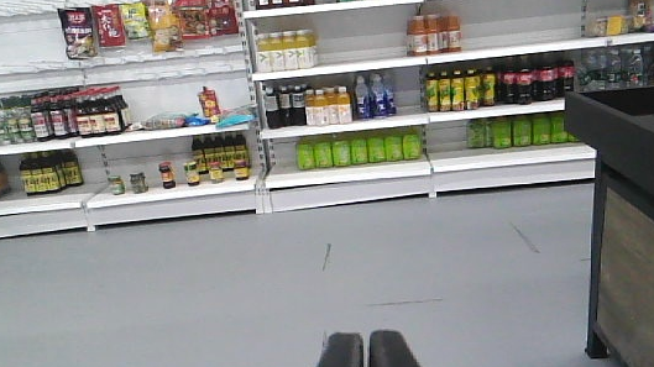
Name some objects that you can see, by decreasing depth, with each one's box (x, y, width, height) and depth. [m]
- small jar: [209, 161, 15, 23], 3.286 m
- small jar: [109, 175, 17, 20], 3.272 m
- small jar: [184, 161, 16, 26], 3.254 m
- small jar: [158, 162, 18, 27], 3.237 m
- small jar: [130, 172, 18, 22], 3.232 m
- red snack bag: [91, 4, 35, 44], 3.204 m
- black snack bag: [58, 7, 40, 52], 3.191 m
- white store shelf: [261, 109, 168, 31], 3.159 m
- white store shelf: [428, 98, 137, 26], 3.146 m
- white store shelf: [74, 124, 176, 24], 3.124 m

